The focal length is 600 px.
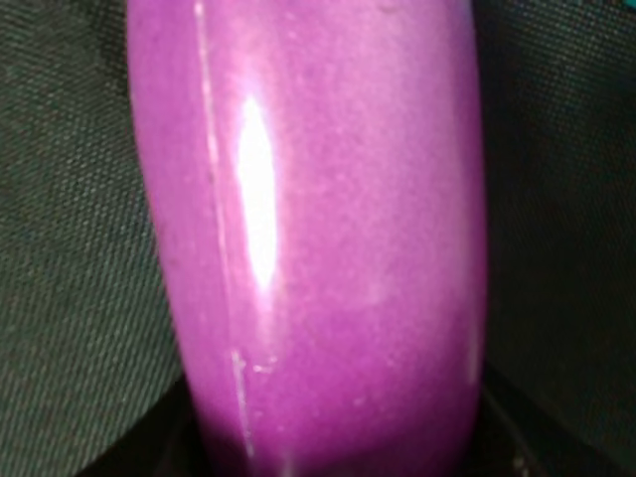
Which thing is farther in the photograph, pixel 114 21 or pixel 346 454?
pixel 114 21

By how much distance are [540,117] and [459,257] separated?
0.093 metres

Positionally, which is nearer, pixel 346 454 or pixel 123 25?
pixel 346 454

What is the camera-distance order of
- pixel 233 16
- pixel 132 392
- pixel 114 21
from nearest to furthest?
pixel 233 16 → pixel 114 21 → pixel 132 392

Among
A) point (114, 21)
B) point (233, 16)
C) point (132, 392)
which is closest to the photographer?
point (233, 16)

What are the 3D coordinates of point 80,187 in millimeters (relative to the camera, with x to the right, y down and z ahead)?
(-58, -13, 147)

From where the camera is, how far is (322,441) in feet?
0.246

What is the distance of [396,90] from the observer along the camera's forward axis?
0.071m

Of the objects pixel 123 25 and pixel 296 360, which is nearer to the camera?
pixel 296 360

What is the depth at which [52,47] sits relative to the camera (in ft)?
0.453

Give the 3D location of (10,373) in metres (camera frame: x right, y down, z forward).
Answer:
(-0.080, 0.034, 0.156)

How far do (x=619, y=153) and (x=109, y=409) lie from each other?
0.151 metres

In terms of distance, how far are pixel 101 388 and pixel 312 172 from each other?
0.116 meters

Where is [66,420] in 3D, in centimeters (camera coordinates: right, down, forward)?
(-6.8, 4.7, 16.0)

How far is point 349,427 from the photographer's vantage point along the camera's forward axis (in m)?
0.075

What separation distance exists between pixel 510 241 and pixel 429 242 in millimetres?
97

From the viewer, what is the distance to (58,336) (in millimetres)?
155

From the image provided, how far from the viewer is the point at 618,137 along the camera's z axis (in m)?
0.161

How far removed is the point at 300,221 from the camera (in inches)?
2.74

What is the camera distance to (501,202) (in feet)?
0.527

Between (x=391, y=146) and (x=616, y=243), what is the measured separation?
12.3 cm

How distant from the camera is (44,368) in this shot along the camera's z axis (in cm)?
15.7
